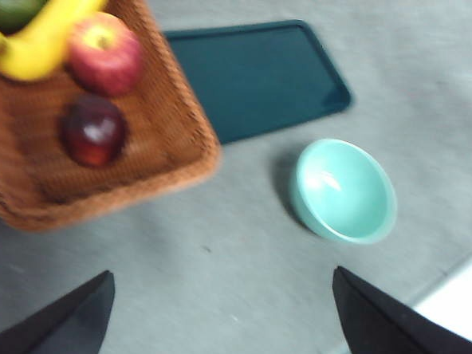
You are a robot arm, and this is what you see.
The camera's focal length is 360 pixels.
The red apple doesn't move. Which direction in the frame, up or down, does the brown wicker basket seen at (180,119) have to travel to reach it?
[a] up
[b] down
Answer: a
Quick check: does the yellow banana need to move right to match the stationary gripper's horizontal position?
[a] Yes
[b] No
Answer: a
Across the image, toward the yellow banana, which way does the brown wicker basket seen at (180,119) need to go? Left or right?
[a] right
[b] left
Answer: b
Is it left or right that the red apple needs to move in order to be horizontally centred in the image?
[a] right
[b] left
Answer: a
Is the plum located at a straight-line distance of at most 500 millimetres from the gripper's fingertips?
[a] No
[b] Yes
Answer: b
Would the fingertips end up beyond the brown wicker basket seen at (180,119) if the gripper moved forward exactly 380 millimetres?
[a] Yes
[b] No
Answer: a
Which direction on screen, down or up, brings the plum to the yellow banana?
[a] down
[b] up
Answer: b
